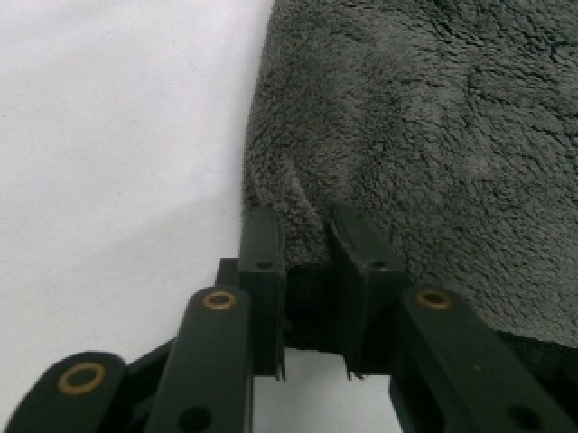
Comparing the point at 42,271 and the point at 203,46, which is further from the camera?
the point at 203,46

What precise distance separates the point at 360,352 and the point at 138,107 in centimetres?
10.2

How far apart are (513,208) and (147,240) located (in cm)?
11.7

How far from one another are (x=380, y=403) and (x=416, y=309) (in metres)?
0.060

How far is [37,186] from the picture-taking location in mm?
111

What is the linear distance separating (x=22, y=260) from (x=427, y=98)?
13.8 cm

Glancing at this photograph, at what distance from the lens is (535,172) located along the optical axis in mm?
139

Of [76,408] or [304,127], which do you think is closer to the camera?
[76,408]

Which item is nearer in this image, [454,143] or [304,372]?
[304,372]

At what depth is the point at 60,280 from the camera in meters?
0.105

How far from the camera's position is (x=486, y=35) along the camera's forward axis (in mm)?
158

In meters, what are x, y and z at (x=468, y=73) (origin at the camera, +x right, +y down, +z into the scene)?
(0.067, -0.054, 0.150)

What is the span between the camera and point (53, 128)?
0.386ft

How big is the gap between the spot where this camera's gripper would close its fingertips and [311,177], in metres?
0.020

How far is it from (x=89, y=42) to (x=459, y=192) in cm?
13.5

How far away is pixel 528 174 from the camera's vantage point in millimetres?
138

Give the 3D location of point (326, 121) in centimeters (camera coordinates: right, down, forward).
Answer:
(1.1, -3.0, 12.5)

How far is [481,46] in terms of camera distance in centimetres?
15.6

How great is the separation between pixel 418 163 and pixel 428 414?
3.41 inches

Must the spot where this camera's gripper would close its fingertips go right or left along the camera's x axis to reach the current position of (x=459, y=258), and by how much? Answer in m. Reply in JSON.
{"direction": "right", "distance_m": 0.050}

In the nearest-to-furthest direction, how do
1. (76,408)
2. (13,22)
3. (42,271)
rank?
(76,408) < (42,271) < (13,22)

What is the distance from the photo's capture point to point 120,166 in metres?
0.119

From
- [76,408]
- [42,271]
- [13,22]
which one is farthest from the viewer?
[13,22]

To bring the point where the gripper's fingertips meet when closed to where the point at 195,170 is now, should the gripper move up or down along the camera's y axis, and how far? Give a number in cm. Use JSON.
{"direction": "up", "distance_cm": 2.2}

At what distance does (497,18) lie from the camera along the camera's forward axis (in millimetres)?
159

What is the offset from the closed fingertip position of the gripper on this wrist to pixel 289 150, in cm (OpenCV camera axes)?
(-0.2, -2.7, 0.4)

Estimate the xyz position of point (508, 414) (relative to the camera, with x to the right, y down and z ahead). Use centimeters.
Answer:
(2.6, 2.4, 4.9)
